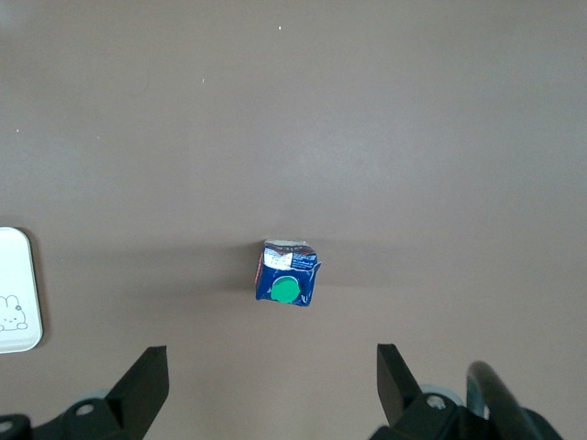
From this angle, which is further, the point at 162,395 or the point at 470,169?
the point at 470,169

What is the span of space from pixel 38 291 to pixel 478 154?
2.672ft

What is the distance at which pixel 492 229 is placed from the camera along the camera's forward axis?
0.633 metres

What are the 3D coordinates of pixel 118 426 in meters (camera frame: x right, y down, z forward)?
(-0.045, 0.052, 0.089)

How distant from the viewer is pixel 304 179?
24.36 inches

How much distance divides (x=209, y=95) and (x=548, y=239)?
0.655 metres

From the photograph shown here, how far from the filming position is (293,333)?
0.642 meters

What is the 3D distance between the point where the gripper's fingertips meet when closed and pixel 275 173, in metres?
0.475

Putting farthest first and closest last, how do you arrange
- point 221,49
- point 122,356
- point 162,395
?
point 122,356 > point 221,49 > point 162,395

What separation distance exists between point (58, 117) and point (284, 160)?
39.3 centimetres

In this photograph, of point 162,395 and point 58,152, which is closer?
point 162,395

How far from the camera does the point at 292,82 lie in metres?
0.604

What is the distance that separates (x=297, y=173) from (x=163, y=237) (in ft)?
0.853

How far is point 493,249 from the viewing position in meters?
0.637

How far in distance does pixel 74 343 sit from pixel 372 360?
541mm

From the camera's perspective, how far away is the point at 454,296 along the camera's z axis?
643 millimetres

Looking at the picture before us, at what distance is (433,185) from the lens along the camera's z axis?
625 mm

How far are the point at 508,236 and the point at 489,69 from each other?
0.296m

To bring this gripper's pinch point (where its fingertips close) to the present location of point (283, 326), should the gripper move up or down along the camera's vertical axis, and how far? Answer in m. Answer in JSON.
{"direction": "down", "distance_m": 0.131}

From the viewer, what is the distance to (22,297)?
0.616 m

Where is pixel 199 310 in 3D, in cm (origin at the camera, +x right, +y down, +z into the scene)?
(-17.2, 15.9, 63.4)

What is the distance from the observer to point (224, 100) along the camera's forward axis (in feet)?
1.980

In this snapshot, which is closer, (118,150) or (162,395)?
(162,395)

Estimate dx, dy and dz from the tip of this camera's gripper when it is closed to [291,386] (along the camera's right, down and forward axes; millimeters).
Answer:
(3, 244, 487)

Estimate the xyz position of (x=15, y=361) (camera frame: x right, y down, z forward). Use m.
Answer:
(-0.505, 0.253, 0.633)

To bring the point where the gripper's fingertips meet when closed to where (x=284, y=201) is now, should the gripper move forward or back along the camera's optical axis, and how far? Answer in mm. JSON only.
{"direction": "forward", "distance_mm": 457}

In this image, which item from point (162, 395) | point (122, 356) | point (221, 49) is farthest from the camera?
point (122, 356)
